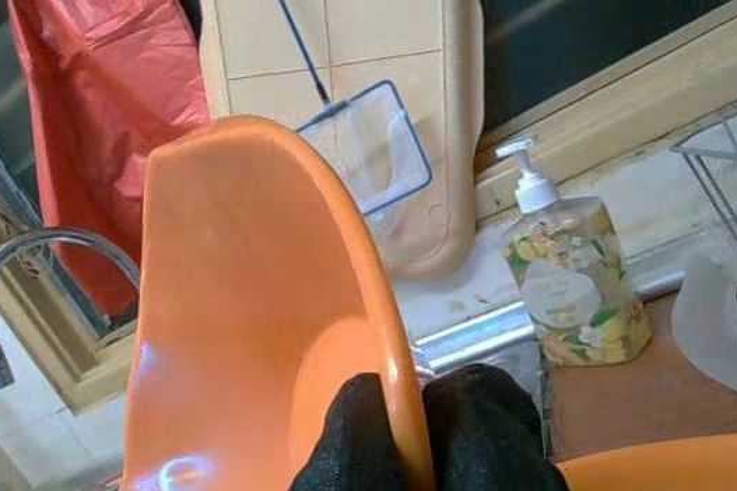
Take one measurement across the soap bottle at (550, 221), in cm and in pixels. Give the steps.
Real size ~ 18.5 cm
Edge pixels: (519, 137), (604, 364)
Size in pixels = sqrt((604 - 519)**2 + (364 - 137)**2) = 242 px
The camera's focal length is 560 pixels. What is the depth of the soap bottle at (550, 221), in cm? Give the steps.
Distance from the camera = focal length * real size / size in pixels = 560 * 18.5 / 242 = 42.8 cm
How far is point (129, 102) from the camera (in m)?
0.674
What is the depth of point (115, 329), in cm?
84.9
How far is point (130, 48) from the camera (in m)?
0.640
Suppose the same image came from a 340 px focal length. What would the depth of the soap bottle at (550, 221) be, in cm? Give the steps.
Distance from the camera = focal length * real size / size in pixels = 340 * 18.5 / 242 = 26.0 cm
